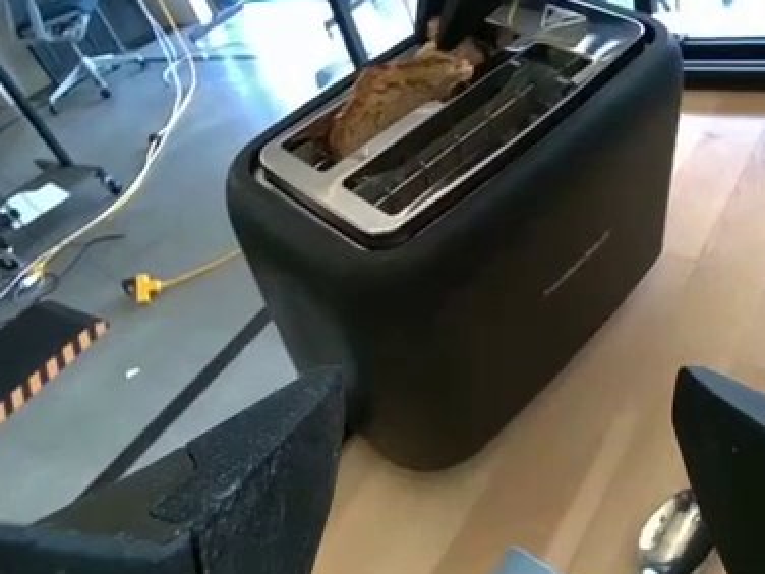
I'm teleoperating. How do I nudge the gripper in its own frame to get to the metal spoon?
Move the gripper 9.4 cm right, 15.8 cm down and 14.4 cm forward.

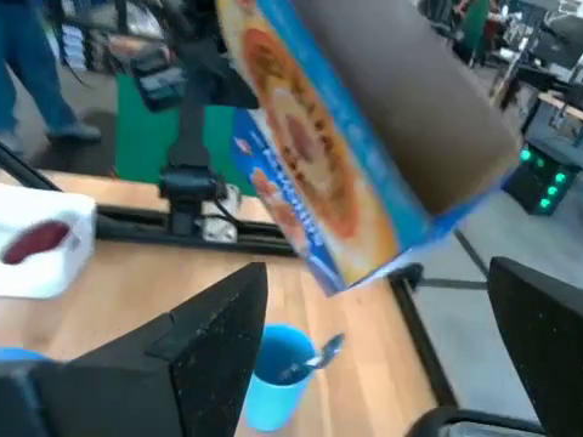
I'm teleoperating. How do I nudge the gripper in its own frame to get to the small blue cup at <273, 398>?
Move the gripper 6.8 cm left, 24.5 cm down and 20.0 cm forward.

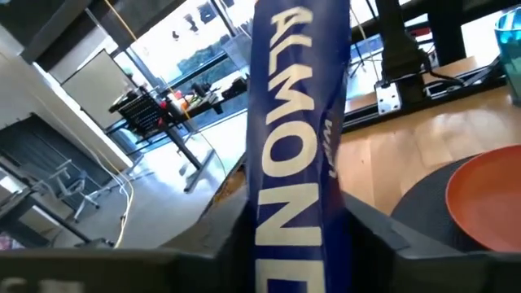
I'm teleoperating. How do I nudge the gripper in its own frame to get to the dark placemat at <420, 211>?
Move the gripper 24.1 cm right, 18.1 cm down and 26.4 cm forward.

